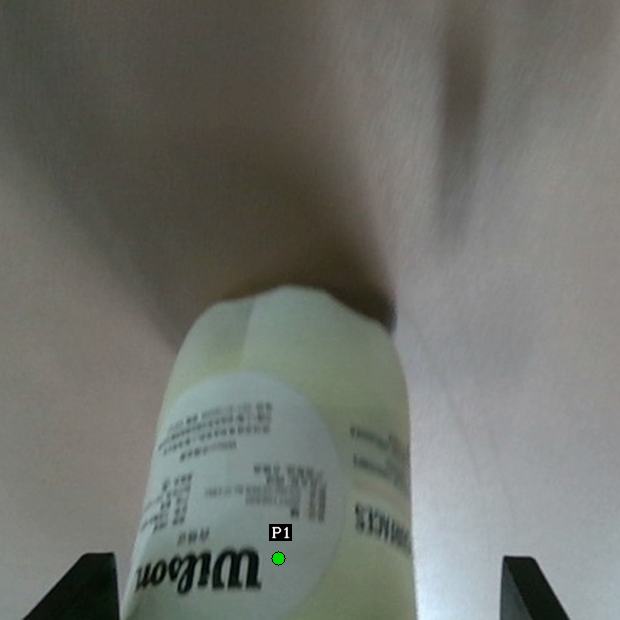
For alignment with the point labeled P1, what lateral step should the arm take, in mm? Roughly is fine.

left 5

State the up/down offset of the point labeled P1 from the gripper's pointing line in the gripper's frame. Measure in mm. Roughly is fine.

up 21

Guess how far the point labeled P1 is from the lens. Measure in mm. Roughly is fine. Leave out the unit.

135

